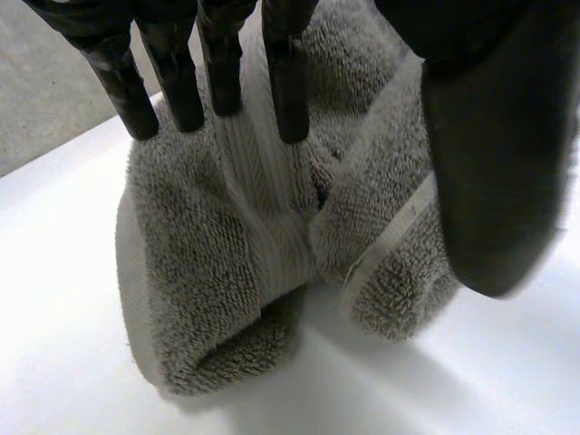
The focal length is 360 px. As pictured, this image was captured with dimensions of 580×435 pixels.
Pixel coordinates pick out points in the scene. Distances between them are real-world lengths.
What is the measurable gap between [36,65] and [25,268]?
37.1 centimetres

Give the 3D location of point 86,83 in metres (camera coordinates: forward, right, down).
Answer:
(0.597, -0.346, -0.232)

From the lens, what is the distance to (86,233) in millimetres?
376

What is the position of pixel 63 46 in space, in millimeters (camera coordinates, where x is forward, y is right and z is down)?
(560, -360, -276)

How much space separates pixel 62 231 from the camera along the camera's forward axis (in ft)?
1.284

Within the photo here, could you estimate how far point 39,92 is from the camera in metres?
0.563

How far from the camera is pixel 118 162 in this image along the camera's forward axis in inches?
18.85

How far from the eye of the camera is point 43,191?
479mm

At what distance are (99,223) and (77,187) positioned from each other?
0.115 metres

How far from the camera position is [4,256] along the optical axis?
0.381m

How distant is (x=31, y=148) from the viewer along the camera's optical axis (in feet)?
1.913

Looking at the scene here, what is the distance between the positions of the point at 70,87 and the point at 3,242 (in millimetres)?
307

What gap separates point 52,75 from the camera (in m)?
0.565

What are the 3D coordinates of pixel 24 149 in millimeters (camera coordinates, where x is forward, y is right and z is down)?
(578, -437, -116)

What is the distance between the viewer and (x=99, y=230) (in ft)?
1.228
